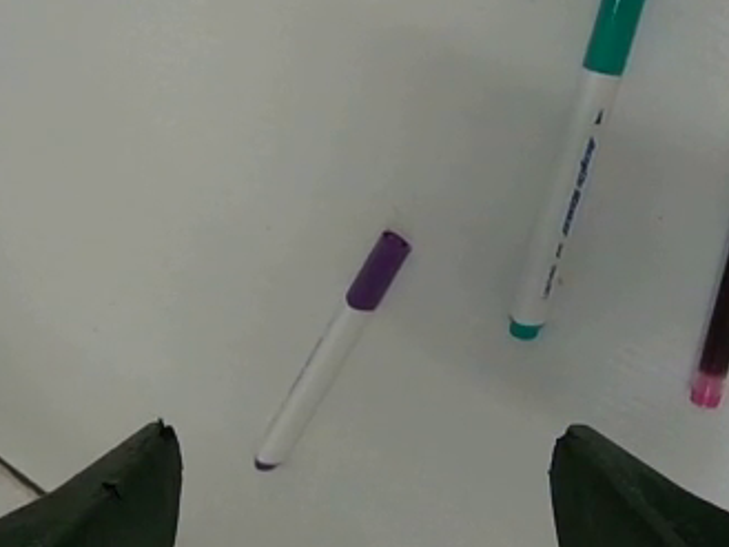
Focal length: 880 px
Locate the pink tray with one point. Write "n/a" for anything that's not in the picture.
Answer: n/a
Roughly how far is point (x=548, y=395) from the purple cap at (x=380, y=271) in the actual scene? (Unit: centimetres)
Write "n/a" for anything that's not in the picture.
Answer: About 8 cm, straight-line.
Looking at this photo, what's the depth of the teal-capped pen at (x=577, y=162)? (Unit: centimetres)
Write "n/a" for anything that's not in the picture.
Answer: Roughly 28 cm from the viewpoint.
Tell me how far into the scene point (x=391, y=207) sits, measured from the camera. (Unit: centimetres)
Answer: About 32 cm.
